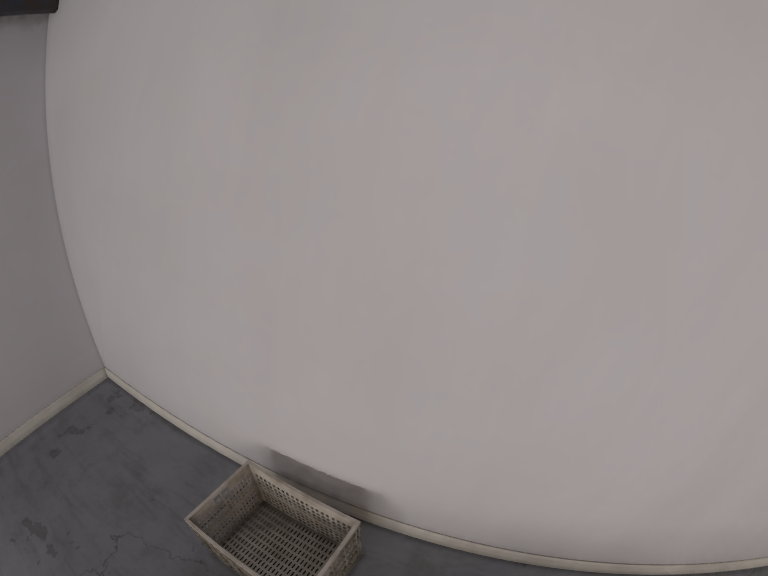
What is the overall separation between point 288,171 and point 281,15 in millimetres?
466

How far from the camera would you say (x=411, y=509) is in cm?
138.6

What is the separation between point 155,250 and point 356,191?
1.053 metres

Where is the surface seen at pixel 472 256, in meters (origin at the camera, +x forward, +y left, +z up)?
(0.858, -0.216, 0.077)

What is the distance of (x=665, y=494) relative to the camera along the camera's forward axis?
873 mm

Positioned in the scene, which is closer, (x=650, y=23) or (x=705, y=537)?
(x=650, y=23)

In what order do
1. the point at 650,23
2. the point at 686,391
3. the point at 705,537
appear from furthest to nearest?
the point at 705,537 → the point at 686,391 → the point at 650,23

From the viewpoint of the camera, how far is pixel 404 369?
3.530 ft

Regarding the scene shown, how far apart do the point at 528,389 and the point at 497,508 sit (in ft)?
2.080

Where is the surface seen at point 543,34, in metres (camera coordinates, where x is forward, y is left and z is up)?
(0.586, -0.343, 0.544)

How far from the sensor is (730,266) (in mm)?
586

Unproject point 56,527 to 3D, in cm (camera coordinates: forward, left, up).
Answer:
(110.1, 186.8, -136.6)

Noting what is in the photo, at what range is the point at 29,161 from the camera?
4.863 feet

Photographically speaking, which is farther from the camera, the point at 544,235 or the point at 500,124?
the point at 544,235

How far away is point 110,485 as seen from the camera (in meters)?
1.491

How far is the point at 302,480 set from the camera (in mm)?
1630

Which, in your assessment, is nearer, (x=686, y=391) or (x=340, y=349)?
(x=686, y=391)

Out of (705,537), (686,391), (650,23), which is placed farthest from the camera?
(705,537)

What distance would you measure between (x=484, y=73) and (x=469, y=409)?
3.029 ft

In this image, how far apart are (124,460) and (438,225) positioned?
2.328 m

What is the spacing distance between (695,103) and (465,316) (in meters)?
0.791

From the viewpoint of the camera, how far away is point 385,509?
4.792ft

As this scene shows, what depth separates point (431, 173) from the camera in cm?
81.6
